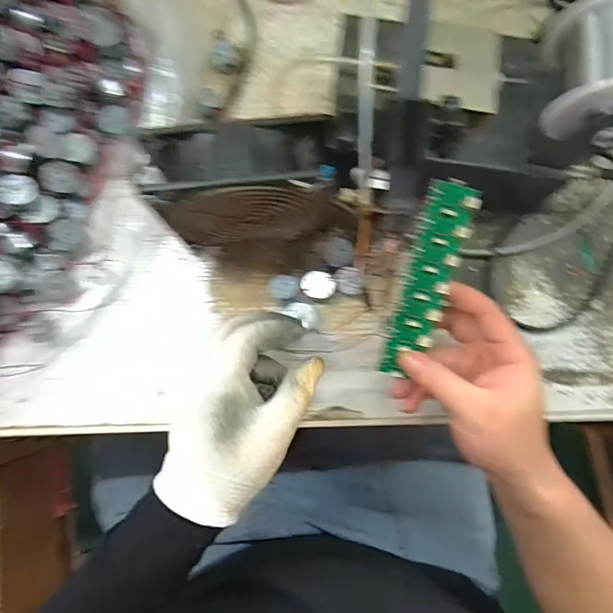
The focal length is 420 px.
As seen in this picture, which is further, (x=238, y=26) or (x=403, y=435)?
(x=403, y=435)

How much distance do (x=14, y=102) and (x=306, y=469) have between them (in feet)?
1.41

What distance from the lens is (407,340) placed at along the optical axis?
0.30m

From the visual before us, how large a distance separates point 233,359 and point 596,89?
27.8 centimetres

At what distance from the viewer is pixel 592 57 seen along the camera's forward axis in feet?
0.87

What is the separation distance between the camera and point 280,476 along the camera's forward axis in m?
0.46

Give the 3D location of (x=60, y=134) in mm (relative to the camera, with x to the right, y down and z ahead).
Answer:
(-193, -135, 326)

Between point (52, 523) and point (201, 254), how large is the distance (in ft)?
1.70

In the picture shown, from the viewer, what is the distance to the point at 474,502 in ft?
1.34

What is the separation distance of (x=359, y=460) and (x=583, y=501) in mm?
212

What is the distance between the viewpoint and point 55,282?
13.27 inches

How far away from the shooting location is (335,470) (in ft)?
1.50

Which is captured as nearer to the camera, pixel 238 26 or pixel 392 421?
pixel 392 421

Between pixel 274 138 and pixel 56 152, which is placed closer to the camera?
pixel 274 138

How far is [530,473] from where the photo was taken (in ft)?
0.90

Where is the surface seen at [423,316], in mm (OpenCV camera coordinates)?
(83, 7, 294)

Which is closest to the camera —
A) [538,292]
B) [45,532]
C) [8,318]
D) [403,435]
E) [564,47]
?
[564,47]

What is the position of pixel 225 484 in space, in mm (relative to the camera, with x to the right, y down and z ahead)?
(-49, 108, 252)

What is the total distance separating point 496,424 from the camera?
0.863ft

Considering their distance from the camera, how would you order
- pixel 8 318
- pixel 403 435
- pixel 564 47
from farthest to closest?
1. pixel 403 435
2. pixel 8 318
3. pixel 564 47

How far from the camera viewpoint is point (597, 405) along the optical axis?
341mm

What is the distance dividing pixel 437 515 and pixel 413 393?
0.631 feet

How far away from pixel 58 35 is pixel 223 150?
21.9 cm
